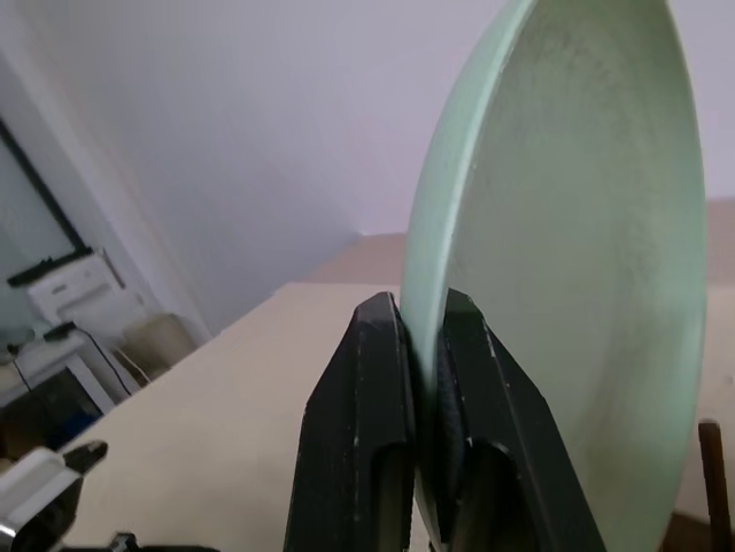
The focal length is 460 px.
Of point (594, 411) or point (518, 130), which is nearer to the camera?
point (518, 130)

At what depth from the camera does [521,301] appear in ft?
0.45

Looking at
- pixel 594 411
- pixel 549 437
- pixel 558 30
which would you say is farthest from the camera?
pixel 594 411

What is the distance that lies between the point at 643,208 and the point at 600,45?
0.259 ft

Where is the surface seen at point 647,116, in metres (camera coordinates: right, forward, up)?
(0.105, 0.164, 0.058)

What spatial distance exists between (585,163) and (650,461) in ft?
0.38

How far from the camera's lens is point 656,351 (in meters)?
0.19

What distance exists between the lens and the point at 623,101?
0.505 feet

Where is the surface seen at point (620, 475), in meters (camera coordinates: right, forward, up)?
(0.098, 0.170, -0.076)

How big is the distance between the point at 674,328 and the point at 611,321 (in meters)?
0.03

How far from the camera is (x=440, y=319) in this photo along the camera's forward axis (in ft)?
0.24

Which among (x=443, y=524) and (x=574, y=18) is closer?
(x=443, y=524)

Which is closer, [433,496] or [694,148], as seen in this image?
[433,496]

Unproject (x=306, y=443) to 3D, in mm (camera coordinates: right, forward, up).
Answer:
(-8, 62, -23)

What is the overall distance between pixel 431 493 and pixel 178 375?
740 millimetres

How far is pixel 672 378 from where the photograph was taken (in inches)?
7.29

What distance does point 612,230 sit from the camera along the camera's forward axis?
17.8 centimetres

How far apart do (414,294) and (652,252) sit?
16.2cm

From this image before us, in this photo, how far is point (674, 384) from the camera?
18.5cm

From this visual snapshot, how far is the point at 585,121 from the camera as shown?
0.480 ft

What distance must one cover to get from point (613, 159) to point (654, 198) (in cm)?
3.4

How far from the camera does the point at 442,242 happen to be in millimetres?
70

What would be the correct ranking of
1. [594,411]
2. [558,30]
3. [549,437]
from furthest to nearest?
[594,411] → [558,30] → [549,437]
